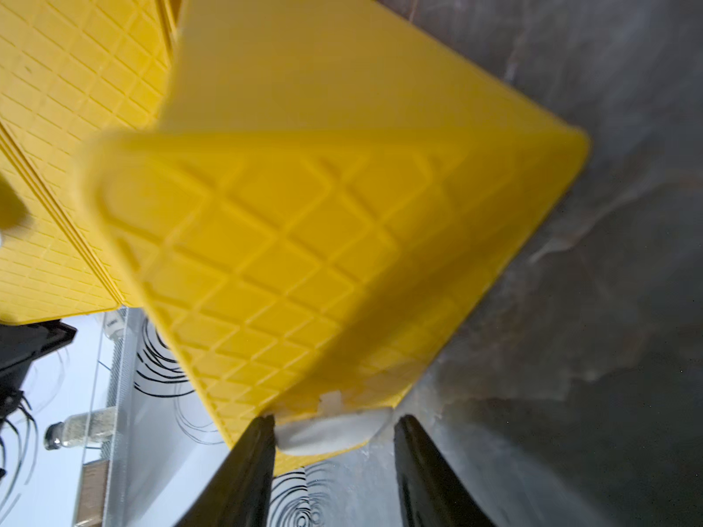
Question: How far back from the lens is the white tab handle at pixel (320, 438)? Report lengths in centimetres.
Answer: Approximately 9.7 centimetres.

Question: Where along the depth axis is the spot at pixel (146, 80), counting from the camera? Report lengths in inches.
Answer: Its depth is about 4.4 inches.

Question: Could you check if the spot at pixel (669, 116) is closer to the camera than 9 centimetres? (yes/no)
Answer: Yes

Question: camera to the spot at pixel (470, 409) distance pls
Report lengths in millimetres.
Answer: It's 87 millimetres away.

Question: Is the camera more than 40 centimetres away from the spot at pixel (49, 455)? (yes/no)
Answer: Yes

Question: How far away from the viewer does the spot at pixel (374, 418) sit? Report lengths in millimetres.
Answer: 105 millimetres or so.

